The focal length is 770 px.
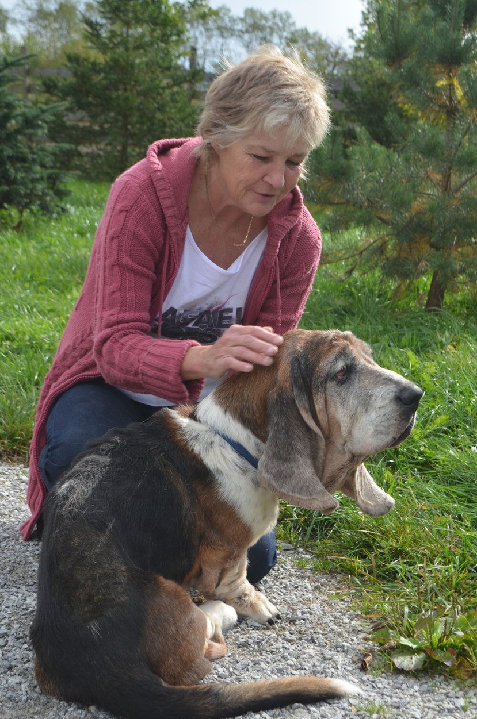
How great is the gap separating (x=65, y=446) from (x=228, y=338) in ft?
3.55

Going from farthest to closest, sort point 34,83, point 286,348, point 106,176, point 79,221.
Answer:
1. point 34,83
2. point 106,176
3. point 79,221
4. point 286,348

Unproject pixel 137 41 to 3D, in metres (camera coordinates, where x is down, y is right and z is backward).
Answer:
(-6.25, -1.97, -15.14)

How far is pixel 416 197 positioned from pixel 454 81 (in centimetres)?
98

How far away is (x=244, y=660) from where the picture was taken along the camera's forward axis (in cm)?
324

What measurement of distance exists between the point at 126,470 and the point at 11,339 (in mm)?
4487

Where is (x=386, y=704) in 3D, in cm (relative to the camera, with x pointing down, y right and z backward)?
(130, 56, -286)

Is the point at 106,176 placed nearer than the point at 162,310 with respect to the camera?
No

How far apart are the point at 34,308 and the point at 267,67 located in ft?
15.8

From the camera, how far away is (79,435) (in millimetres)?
3701

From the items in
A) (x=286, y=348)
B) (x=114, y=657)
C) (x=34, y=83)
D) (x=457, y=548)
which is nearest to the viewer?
(x=114, y=657)

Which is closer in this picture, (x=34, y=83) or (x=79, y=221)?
(x=79, y=221)

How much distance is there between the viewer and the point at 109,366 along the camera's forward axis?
11.8 ft

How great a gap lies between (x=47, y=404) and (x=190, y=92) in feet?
45.0

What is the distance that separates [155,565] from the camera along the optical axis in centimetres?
296

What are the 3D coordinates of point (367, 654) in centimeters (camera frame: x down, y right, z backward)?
(124, 54, -321)

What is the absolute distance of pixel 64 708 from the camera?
285cm

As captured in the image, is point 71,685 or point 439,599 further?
point 439,599

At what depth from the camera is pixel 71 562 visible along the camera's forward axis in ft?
9.14

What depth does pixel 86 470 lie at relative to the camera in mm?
3037

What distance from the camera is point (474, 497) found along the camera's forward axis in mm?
4128

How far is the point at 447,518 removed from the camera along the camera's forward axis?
156 inches

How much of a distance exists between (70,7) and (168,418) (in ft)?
128
